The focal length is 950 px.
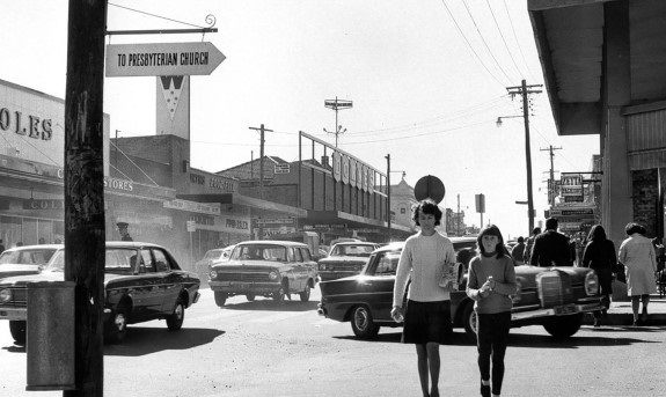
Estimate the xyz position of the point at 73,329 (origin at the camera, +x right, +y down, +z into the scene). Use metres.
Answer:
(-1.65, 0.83, 6.02)

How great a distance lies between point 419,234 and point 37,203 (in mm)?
26157

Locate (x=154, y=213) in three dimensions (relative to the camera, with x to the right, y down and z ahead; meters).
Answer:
(-8.14, 0.69, 43.12)

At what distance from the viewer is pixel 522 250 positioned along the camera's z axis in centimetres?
2734

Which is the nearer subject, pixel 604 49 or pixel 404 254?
pixel 404 254

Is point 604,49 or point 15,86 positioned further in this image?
point 15,86

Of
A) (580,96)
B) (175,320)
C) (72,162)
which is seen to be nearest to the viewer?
(72,162)

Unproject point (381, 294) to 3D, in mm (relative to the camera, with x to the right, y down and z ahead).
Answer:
(769, 1520, 14977)

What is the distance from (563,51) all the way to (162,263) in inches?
491

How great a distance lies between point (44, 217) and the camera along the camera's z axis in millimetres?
34875

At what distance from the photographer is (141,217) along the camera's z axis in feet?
138

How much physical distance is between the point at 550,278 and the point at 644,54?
1231 cm

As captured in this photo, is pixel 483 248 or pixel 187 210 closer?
pixel 483 248

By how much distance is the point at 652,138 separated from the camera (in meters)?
20.1

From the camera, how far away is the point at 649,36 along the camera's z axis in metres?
22.0

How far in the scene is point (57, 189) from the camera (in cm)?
3373

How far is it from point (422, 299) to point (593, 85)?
71.5 feet

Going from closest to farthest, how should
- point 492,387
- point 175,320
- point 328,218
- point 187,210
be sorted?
point 492,387, point 175,320, point 187,210, point 328,218

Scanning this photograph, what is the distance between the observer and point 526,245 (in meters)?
27.9

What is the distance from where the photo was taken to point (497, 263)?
335 inches

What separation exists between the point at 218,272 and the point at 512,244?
53.7ft

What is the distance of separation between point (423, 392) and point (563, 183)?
4362cm

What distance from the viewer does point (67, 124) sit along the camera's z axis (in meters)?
6.23
